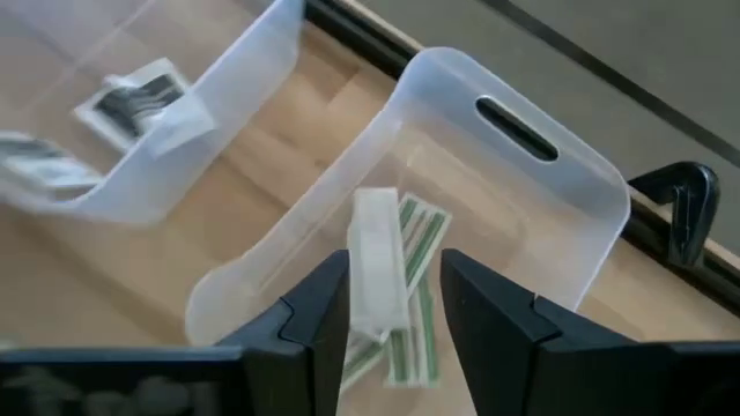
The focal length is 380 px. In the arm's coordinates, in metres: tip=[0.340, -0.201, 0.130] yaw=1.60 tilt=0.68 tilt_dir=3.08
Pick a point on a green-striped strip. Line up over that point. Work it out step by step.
Green-striped strip: at (413, 294)
Spot straight below the gripper: (369, 301)
Gap right in the image: about 0.027 m
Gap up in the image: about 0.004 m
Image right, in the arm's axes = (cos(yaw), sin(yaw)) = (cos(1.60), sin(1.60)) = (-0.029, 1.000)
Image up, in the arm's axes = (-sin(yaw), cos(yaw)) = (-1.000, -0.029)
Move = gap right * image right + gap up * image up = 0.027 * (-0.029, 1.000) + 0.004 * (-1.000, -0.029) = (-0.005, 0.027) m
Goal = tip + move = (0.340, -0.201) + (-0.005, 0.027) = (0.335, -0.174) m
Distance to move = sqrt((-0.005)^2 + 0.027^2) = 0.027 m
Lined up before moving (within 0.02 m)? 0.027 >= 0.02, so no
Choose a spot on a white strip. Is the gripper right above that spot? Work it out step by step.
White strip: at (376, 260)
Spot straight below the gripper: (369, 301)
Gap right in the image: about 0.004 m
Gap up in the image: about 0.024 m
Image right, in the arm's axes = (cos(yaw), sin(yaw)) = (cos(1.60), sin(1.60)) = (-0.029, 1.000)
Image up, in the arm's axes = (-sin(yaw), cos(yaw)) = (-1.000, -0.029)
Move = gap right * image right + gap up * image up = 0.004 * (-0.029, 1.000) + 0.024 * (-1.000, -0.029) = (-0.024, 0.003) m
Goal = tip + move = (0.340, -0.201) + (-0.024, 0.003) = (0.316, -0.198) m
Distance to move = sqrt((-0.024)^2 + 0.003^2) = 0.024 m
Lined up (within 0.02 m)? 0.024 >= 0.02, so no
